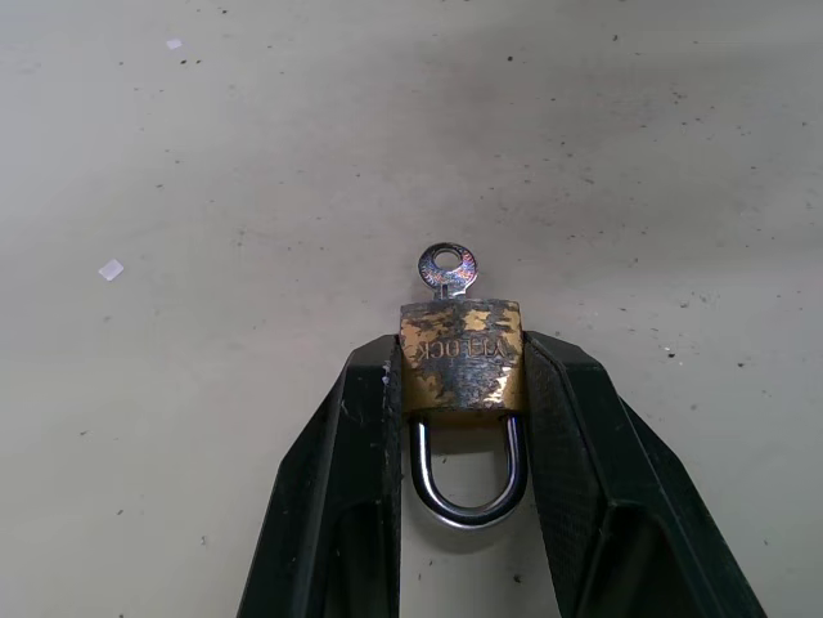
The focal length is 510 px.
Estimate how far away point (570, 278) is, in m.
0.113
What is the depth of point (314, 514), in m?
0.061
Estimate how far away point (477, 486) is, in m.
0.091
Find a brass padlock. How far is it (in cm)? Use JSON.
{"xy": [462, 357], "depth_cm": 9.2}
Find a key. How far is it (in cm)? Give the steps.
Pixel: (446, 271)
Endpoints: (431, 246), (465, 290)
Size in pixels = √((465 - 431)² + (290 - 246)²) = 56 px
Physical size ≈ 1.2 cm
Distance = focal length × physical size / size in pixels = 510 × 1.2 / 56 = 10.9 cm
